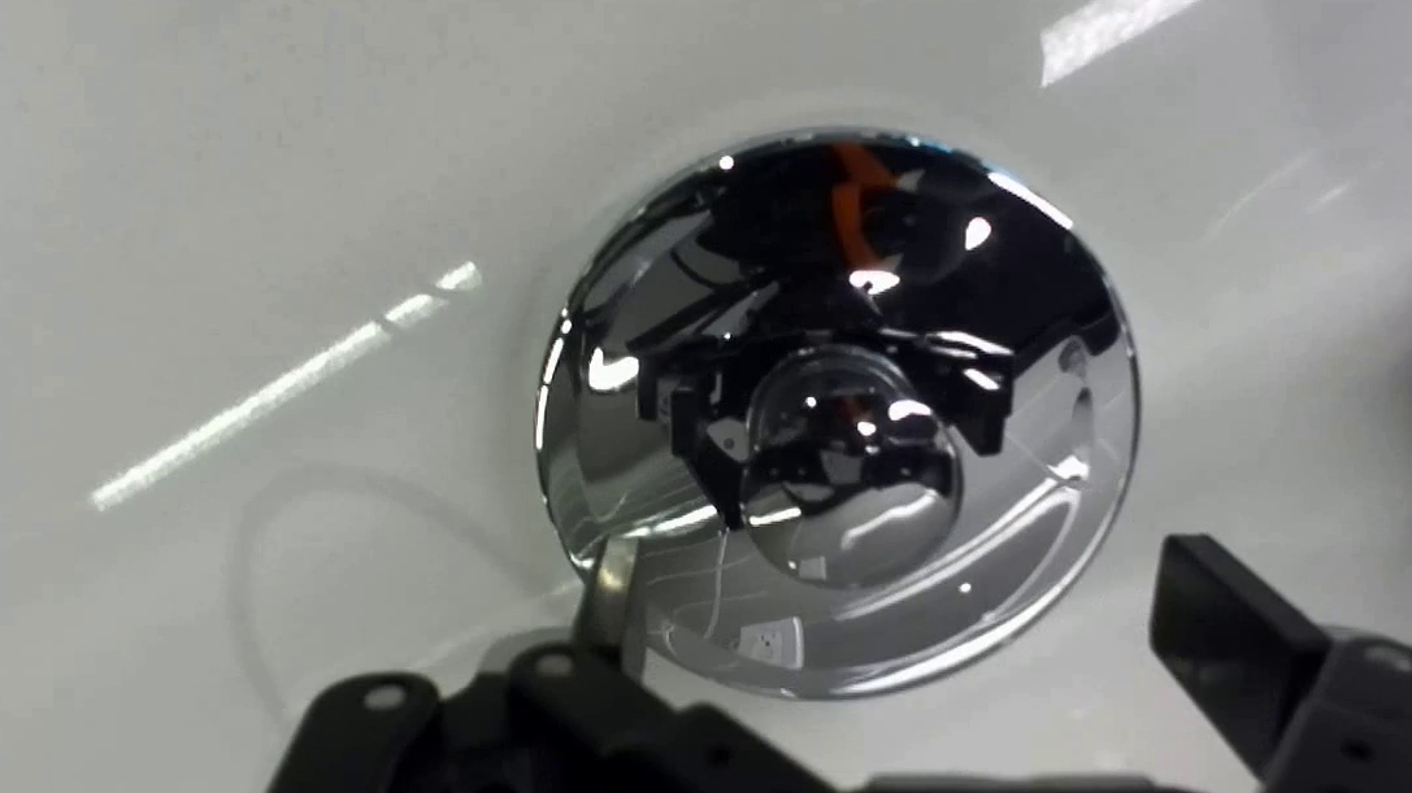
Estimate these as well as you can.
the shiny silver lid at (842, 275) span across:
13 centimetres
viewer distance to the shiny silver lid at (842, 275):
19 centimetres
